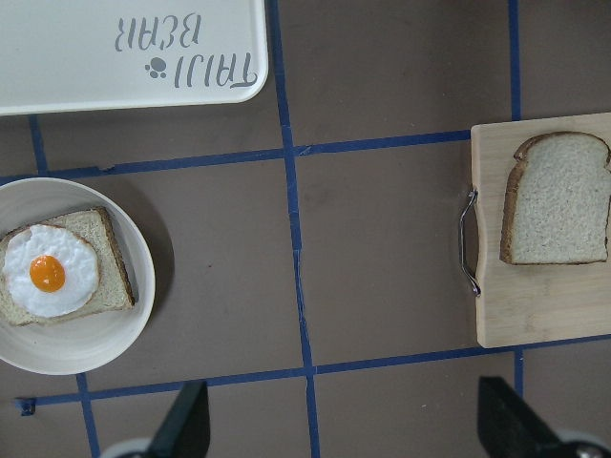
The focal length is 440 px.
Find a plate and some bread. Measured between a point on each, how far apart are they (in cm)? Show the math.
Plate: pixel (77, 345), depth: about 46.1 cm
Bread: pixel (558, 183), depth: about 44.2 cm
Difference across the image: about 51.8 cm
Depth difference = 46.1 - 44.2 = 1.9 cm
Total distance = sqrt(difference across the image^2 + depth difference^2) = sqrt(51.8^2 + 1.9^2) = 51.8 cm
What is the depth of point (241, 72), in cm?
43.2
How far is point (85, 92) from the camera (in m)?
0.428
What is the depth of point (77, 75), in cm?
42.5
